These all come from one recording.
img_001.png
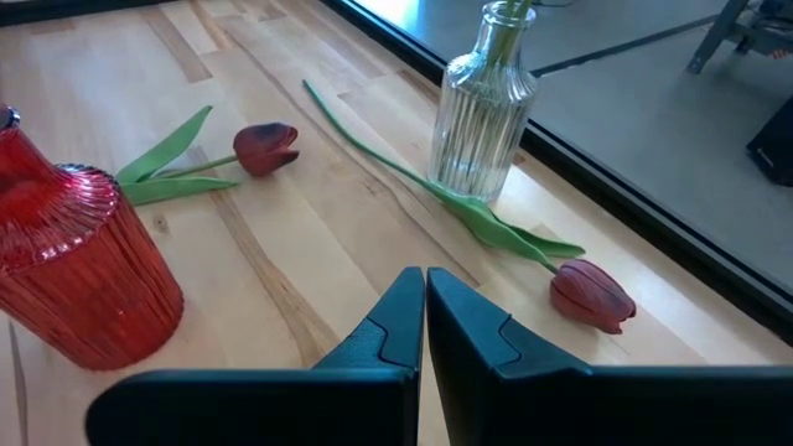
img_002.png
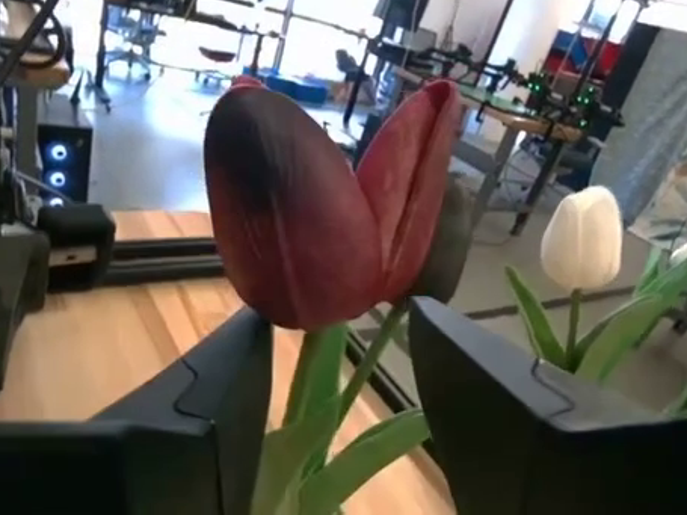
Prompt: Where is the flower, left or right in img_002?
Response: Right.

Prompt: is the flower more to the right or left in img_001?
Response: Left.

